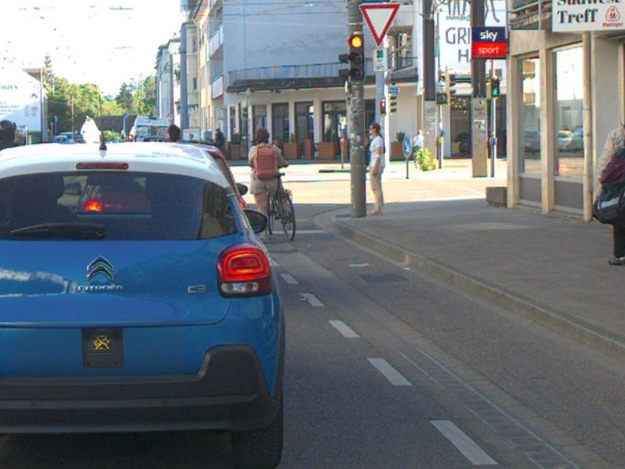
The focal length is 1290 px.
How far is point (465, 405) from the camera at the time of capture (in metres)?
7.79

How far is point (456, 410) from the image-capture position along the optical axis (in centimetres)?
762

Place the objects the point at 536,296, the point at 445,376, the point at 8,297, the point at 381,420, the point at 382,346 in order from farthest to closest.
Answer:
the point at 536,296, the point at 382,346, the point at 445,376, the point at 381,420, the point at 8,297

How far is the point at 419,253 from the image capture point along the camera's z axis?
1567 cm

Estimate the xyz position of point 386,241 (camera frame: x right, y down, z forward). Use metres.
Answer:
(0.99, 0.08, 17.68)

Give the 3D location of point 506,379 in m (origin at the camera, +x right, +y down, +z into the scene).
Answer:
(1.24, 0.88, 8.48)

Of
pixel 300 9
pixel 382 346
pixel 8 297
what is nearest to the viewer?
pixel 8 297

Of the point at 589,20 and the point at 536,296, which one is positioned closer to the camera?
the point at 536,296

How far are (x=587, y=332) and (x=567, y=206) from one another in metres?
11.1

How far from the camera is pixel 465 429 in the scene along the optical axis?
7151mm

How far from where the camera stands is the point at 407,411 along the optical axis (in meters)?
7.53

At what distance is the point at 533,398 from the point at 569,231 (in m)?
9.94

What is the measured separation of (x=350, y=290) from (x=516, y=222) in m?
6.66

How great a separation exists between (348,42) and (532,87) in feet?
169

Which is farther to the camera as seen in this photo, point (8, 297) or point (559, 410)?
point (559, 410)

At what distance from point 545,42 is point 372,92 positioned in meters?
47.0

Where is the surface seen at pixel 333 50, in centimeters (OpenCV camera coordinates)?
(122, -1007, 7410)

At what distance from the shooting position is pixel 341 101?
69.9m

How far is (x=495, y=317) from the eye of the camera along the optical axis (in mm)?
11129

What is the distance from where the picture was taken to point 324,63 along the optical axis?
74.1 meters

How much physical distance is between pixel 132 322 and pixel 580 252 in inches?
397

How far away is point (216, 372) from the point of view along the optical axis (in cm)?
556

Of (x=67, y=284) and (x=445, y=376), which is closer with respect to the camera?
(x=67, y=284)
